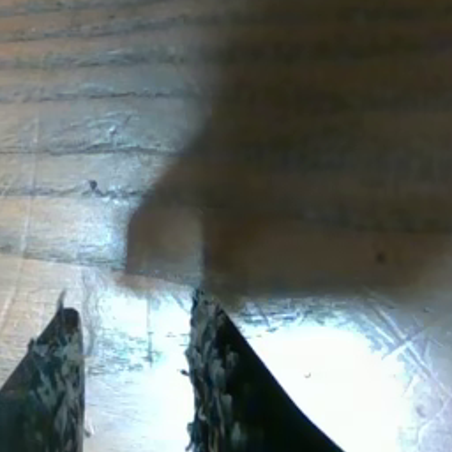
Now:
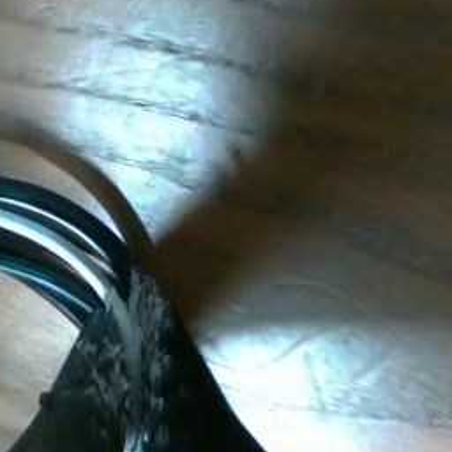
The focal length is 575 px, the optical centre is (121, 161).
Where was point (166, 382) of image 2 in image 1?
on the gripper
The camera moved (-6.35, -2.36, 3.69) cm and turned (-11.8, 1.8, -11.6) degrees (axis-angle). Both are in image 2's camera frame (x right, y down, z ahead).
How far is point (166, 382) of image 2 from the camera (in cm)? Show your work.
Match in image 1: it moves with the camera, so can't triangulate
Estimated depth: about 7.3 cm
